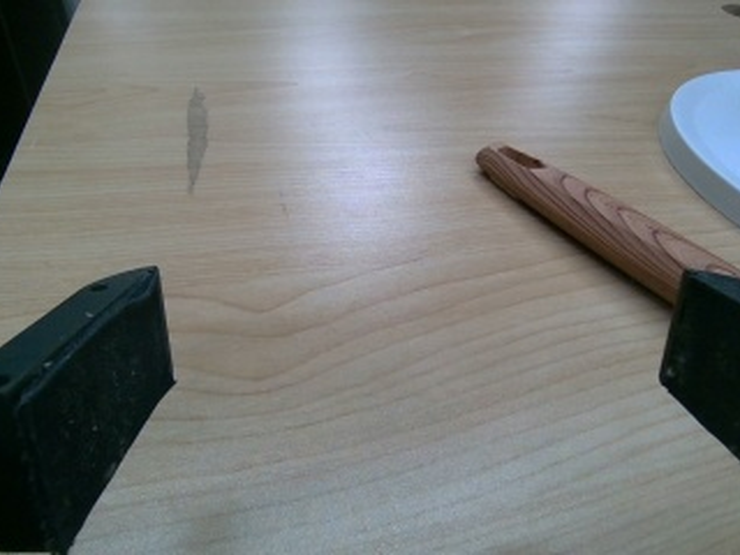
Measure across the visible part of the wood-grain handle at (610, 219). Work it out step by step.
Real span ≈ 2.0 cm
Edges: (594, 248), (621, 202)
Span in pixels = √((621 − 594)² + (248 − 202)²) = 53 px
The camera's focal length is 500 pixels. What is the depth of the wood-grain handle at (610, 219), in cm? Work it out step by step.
Distance = focal length × real span / span in pixels = 500 × 2.0 / 53 = 18.9 cm
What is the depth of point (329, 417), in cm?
13.4
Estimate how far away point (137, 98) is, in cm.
25.0
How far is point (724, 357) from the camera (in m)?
0.077
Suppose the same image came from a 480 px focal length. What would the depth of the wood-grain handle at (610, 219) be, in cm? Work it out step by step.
Distance = focal length × real span / span in pixels = 480 × 2.0 / 53 = 18.1 cm
